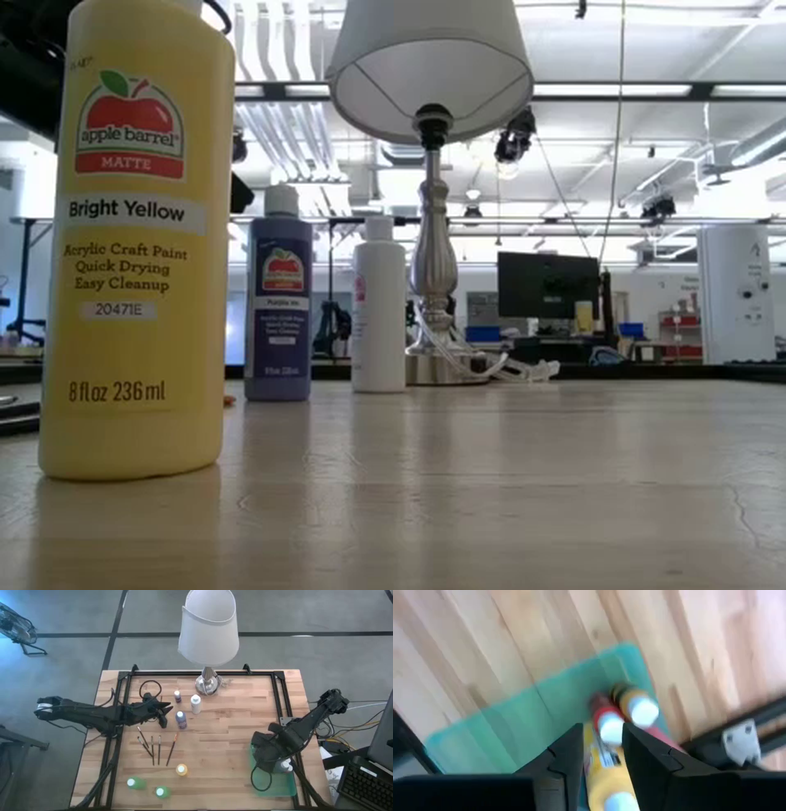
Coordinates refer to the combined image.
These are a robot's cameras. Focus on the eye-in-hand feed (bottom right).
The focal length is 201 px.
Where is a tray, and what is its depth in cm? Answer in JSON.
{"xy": [516, 731], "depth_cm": 28.7}
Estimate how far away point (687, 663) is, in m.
0.284
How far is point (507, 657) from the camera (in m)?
0.261
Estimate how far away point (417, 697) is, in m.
0.264
